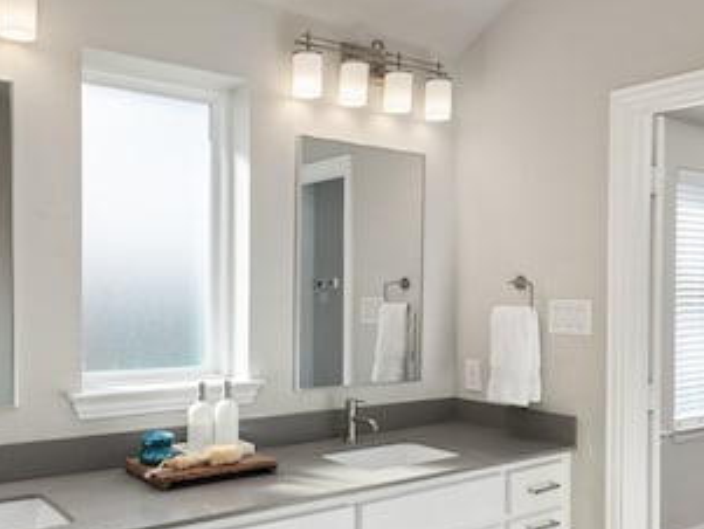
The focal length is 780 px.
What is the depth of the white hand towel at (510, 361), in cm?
279.5
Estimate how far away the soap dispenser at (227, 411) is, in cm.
239.1
